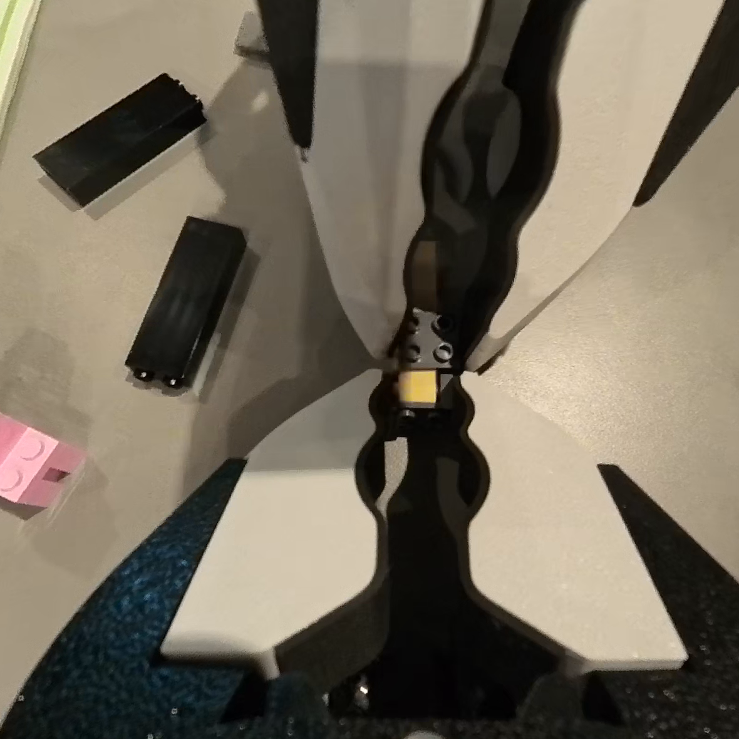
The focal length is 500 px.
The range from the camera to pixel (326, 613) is 7 cm.
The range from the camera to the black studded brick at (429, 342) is 13 cm.
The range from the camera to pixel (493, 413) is 11 cm.
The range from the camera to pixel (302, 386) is 15 cm.
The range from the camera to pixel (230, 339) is 15 cm.
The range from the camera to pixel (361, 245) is 11 cm.
